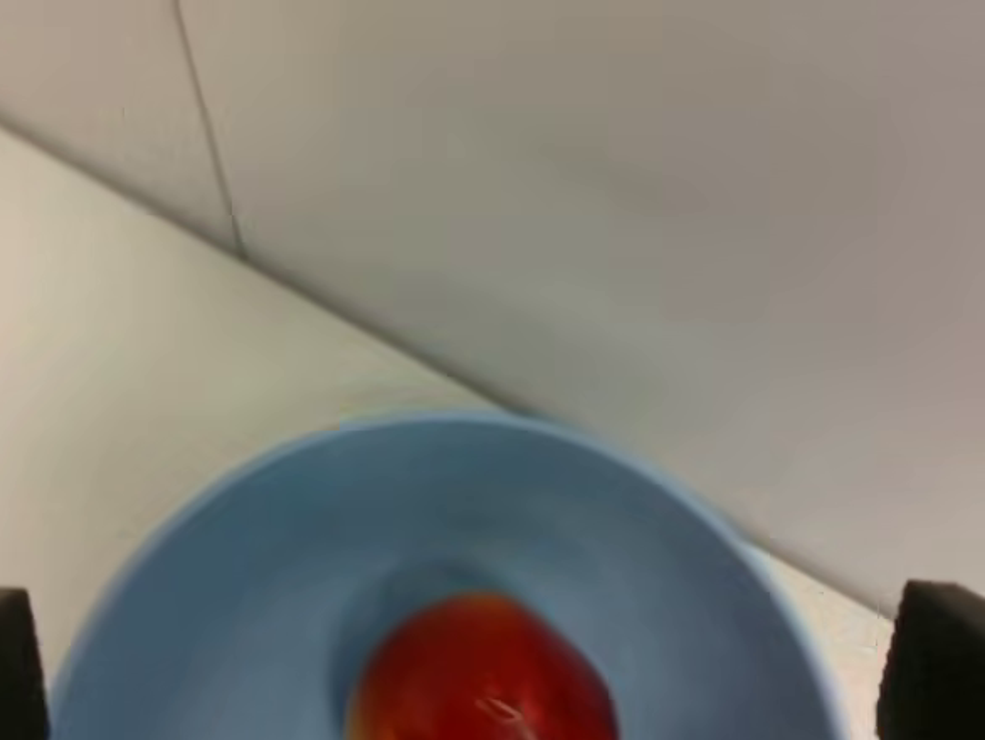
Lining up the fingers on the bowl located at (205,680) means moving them 77 mm to the left and 121 mm down.
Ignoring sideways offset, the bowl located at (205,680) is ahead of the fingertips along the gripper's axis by 157 mm.
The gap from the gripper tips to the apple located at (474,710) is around 153 mm.
